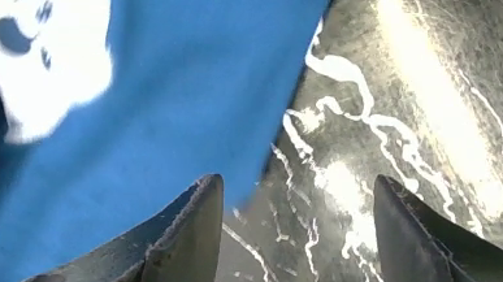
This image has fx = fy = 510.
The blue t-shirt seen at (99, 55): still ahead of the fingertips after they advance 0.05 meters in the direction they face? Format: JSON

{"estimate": true}

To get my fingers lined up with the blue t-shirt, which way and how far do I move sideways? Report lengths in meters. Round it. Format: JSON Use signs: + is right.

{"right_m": -0.11}

